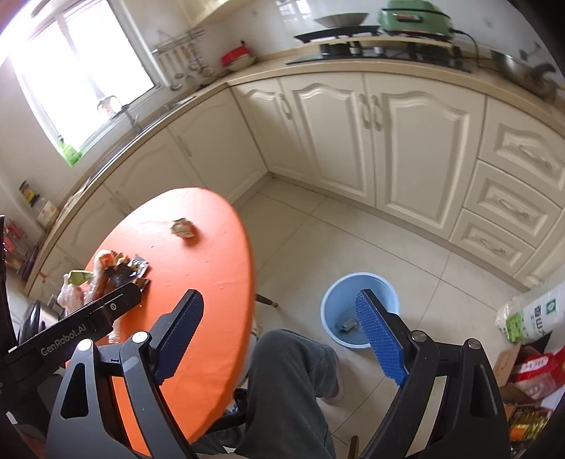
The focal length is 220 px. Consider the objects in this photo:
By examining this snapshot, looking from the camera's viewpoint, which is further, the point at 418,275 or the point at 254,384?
the point at 418,275

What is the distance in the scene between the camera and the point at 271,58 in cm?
124.6

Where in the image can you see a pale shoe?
(335, 390)

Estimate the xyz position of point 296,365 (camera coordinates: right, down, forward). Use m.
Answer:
(0.035, 0.246, 0.348)

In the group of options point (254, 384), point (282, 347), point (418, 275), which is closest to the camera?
point (254, 384)

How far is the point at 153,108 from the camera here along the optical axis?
117.6cm

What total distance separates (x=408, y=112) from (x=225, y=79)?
107.6 cm

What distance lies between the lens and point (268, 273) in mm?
1082

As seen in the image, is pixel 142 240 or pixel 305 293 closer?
pixel 142 240

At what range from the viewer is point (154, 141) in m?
0.876

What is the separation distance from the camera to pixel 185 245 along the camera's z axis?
0.327 meters

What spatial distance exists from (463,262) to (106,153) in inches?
85.50

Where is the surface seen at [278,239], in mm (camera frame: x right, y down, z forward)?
(2, 37, 1194)

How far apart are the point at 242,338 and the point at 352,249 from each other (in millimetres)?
897

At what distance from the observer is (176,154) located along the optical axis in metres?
0.989

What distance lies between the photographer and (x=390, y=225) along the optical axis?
100.6 cm

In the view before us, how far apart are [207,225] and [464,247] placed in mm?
1002

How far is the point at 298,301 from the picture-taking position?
0.939 meters
